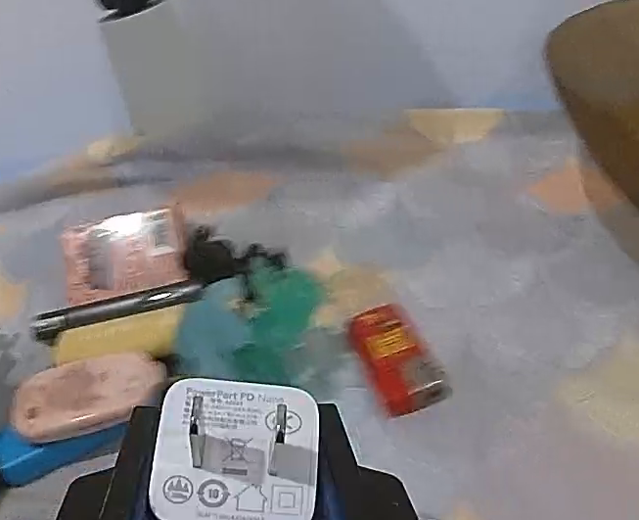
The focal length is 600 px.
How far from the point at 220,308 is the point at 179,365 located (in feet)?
0.104

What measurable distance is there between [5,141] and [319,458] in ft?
1.433

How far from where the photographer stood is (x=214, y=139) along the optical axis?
342 millimetres

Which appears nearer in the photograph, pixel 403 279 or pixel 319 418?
pixel 319 418

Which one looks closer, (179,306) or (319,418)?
(319,418)

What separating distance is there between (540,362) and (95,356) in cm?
16.0

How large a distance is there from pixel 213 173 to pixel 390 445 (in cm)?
19.9

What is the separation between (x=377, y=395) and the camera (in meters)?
0.199

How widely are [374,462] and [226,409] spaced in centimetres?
9.1

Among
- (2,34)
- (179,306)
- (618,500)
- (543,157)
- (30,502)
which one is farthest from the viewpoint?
(2,34)

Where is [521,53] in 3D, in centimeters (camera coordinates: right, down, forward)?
(13.1, -12.8, 34.9)

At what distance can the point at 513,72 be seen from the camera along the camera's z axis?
0.358m

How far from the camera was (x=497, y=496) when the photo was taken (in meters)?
0.159

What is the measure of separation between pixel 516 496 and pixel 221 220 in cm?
18.7

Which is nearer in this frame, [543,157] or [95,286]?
[95,286]

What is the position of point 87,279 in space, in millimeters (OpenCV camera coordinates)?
(-97, 8, 238)

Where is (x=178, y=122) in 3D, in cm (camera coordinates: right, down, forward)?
(-8.0, -7.9, 33.2)

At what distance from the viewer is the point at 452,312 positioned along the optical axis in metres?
0.225

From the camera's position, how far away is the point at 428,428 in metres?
0.185

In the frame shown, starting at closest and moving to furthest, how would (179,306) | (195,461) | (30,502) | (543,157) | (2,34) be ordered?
(195,461)
(30,502)
(179,306)
(543,157)
(2,34)

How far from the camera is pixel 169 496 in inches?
3.50

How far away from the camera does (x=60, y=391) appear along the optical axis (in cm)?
19.4

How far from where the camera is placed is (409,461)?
175mm
